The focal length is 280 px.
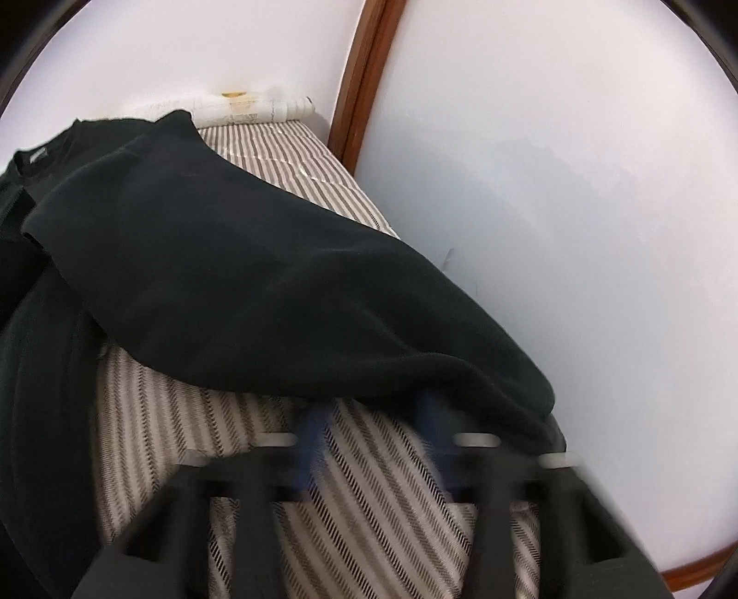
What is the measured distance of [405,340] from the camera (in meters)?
0.11

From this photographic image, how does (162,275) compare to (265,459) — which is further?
(162,275)

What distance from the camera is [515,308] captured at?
26.4cm

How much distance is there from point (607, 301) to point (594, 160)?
4.60 inches

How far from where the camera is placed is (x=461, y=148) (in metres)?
0.27

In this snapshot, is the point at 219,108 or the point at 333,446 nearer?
the point at 333,446

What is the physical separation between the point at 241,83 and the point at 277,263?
0.46 m

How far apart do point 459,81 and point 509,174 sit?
5.46 inches

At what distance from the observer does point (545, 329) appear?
0.23 m

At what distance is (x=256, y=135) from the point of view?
0.949 ft

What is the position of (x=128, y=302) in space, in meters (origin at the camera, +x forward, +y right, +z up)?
(0.084, -0.100, 0.003)

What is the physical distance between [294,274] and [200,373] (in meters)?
0.05

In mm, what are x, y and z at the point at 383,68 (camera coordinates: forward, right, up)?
(338, 18, 398)

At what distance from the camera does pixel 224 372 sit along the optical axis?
82mm

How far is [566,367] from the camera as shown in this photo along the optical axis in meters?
0.22

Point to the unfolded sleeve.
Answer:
[258,276]

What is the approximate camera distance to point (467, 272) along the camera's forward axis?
31.5cm

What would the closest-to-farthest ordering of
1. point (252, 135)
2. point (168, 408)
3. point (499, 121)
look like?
1. point (168, 408)
2. point (499, 121)
3. point (252, 135)
